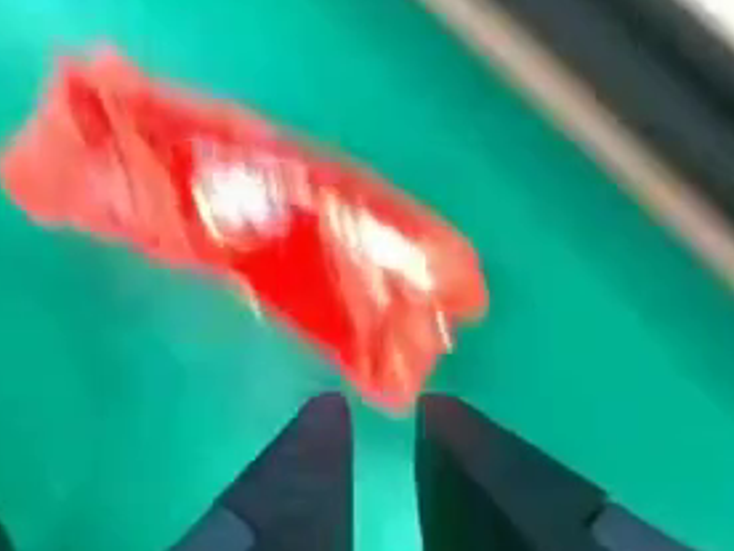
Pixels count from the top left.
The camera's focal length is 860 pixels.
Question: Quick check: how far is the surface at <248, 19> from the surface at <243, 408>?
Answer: 76 mm

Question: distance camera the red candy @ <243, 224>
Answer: 141 mm

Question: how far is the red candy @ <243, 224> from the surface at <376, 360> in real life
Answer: 32 mm

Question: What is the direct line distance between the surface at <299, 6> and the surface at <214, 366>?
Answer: 72 mm

